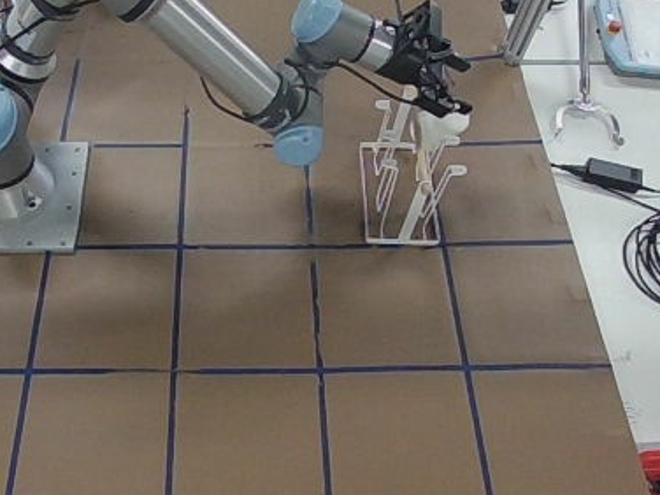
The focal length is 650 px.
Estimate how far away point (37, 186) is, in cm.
116.7
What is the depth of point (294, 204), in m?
1.22
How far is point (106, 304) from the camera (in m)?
1.12
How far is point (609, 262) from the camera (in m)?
1.25
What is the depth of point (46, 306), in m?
1.12
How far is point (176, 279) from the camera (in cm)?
114.7
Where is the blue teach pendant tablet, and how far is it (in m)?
(653, 35), 1.523 m
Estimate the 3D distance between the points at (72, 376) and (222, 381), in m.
0.24
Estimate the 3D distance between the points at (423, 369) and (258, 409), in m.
0.28
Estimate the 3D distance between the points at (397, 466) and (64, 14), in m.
0.85
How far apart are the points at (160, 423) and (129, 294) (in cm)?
24.5
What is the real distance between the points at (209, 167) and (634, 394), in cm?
86.3
